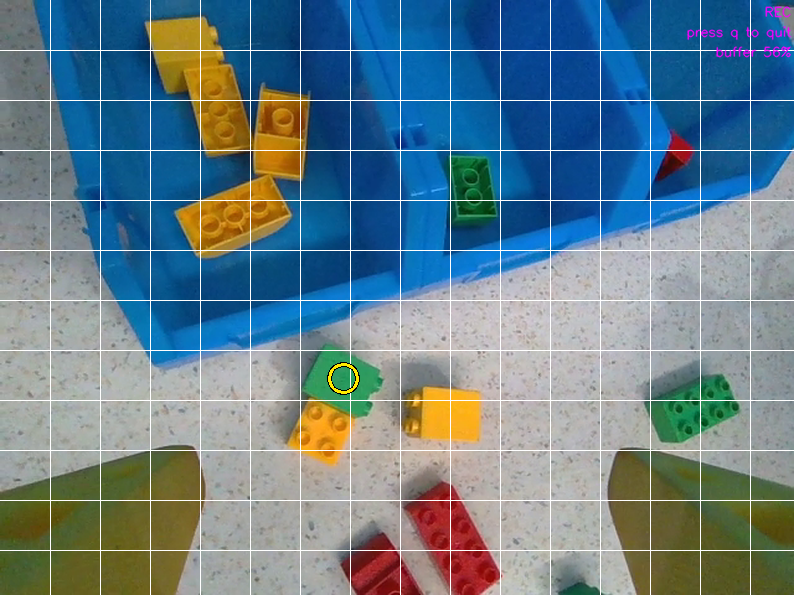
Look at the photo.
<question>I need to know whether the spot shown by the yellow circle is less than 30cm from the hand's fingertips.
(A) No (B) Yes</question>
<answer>B</answer>
